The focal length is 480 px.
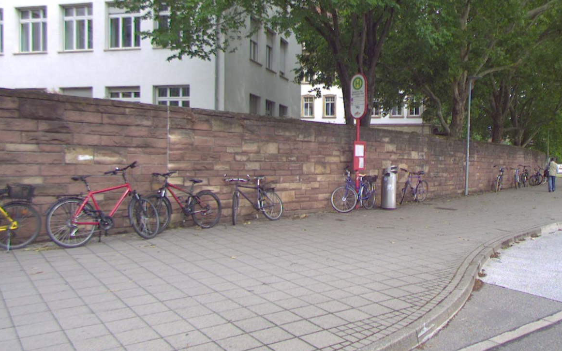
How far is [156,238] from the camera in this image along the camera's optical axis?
826 centimetres

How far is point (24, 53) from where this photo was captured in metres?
22.8

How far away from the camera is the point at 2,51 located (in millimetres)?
23205

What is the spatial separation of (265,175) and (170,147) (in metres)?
2.45

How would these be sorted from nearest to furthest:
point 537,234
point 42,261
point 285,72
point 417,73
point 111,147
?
1. point 42,261
2. point 111,147
3. point 537,234
4. point 417,73
5. point 285,72

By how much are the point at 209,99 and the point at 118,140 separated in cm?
1147

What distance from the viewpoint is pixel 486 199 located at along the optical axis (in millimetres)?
15882

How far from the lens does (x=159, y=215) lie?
27.5 ft

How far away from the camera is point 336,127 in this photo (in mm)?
12617

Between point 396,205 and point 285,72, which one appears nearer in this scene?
point 396,205

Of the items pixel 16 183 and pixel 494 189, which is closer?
pixel 16 183

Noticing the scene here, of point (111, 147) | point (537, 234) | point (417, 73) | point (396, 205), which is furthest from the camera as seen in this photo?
point (417, 73)

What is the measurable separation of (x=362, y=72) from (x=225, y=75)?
8449 millimetres

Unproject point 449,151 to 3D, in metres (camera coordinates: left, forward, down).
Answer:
(-6.29, 17.38, -0.88)

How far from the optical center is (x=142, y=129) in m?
8.95

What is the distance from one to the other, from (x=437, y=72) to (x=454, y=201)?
528 centimetres

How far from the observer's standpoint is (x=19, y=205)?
7.36 metres

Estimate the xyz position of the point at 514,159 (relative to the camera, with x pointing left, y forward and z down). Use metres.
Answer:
(-12.33, 24.07, -0.80)

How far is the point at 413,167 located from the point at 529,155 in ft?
52.7

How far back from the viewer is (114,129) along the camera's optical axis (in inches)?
340

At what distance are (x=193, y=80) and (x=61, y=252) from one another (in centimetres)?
1390

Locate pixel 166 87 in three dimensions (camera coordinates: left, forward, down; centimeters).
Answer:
(471, 2077, -354)

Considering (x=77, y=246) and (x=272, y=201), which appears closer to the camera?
(x=77, y=246)
